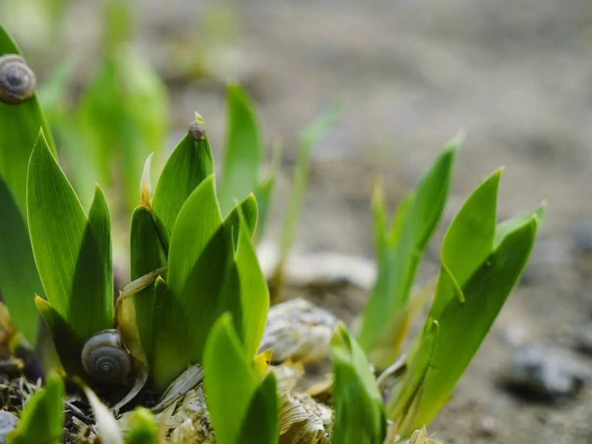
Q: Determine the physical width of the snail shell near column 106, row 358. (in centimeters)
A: 1.4
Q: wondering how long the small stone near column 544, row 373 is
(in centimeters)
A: 3.0
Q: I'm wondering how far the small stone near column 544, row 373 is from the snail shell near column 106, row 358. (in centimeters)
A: 15.3
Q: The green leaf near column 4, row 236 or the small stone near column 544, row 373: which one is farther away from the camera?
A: small stone
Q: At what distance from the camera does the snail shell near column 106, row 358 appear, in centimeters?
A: 25.3
